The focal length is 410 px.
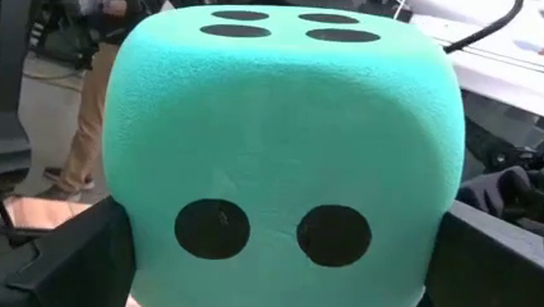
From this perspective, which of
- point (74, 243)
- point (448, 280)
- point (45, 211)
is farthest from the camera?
point (45, 211)

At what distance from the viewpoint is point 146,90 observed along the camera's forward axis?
80 millimetres

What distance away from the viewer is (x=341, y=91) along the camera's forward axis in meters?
0.08

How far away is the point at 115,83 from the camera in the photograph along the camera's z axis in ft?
0.28

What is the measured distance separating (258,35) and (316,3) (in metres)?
0.14

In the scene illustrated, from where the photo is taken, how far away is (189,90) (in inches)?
3.08

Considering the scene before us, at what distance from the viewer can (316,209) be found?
86 mm

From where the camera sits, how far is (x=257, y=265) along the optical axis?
0.09 metres

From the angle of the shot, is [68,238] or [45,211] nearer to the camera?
[68,238]

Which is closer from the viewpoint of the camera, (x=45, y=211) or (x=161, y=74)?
(x=161, y=74)

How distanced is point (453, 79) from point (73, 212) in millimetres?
668

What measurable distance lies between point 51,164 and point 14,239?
1945 millimetres

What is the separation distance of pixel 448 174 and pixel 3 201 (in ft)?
2.16

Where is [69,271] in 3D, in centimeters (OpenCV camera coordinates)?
(-3.3, 1.9, 6.6)

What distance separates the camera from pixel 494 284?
78mm

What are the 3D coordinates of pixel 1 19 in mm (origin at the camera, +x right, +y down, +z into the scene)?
(-273, -135, 390)

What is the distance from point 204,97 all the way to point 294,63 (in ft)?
0.06

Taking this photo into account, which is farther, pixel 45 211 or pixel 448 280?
pixel 45 211

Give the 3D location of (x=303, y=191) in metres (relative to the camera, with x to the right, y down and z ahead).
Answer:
(0.006, 0.008, 0.085)

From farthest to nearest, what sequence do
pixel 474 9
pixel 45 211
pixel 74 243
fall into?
pixel 474 9 → pixel 45 211 → pixel 74 243

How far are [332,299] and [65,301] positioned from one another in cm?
5.5

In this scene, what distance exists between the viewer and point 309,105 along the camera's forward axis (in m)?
0.08

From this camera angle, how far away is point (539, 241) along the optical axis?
0.08m
